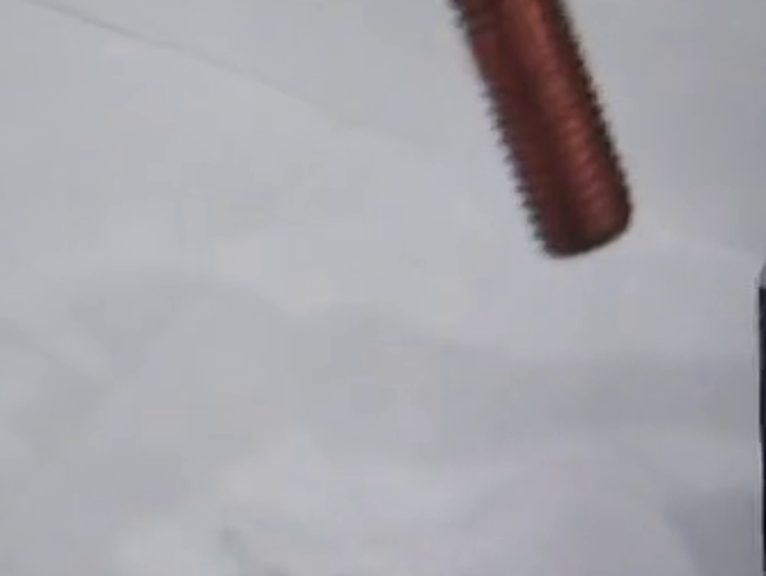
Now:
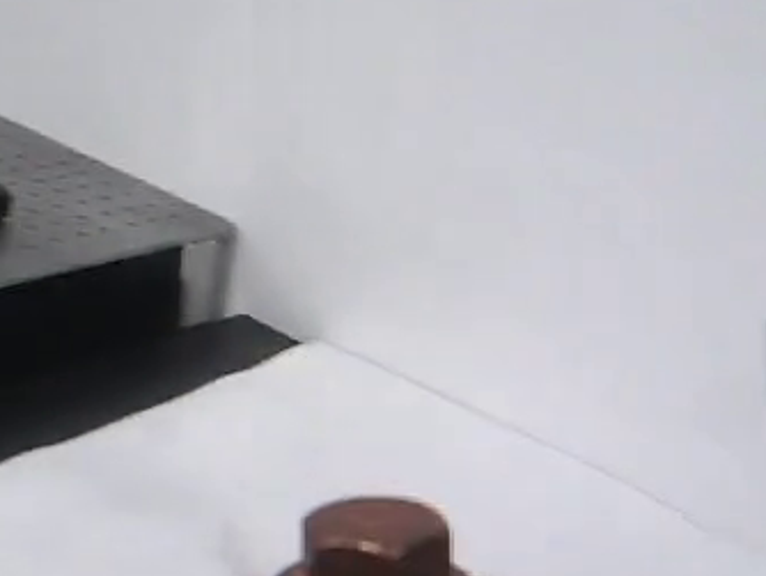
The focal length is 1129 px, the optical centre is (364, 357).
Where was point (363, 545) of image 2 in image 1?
moved
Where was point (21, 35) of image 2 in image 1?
out of view
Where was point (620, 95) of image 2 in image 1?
out of view
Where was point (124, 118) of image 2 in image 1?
out of view
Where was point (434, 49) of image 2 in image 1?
out of view
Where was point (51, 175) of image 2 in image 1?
out of view
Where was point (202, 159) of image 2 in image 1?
out of view
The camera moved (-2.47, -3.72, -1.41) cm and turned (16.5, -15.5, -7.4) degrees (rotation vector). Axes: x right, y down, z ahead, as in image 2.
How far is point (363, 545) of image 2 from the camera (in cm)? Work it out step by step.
In image 1: it moved, so can't triangulate
Estimated depth ≈ 10.7 cm
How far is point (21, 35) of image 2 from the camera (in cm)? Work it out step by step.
In image 1: out of view, so can't triangulate
Estimated depth ≈ 97.9 cm
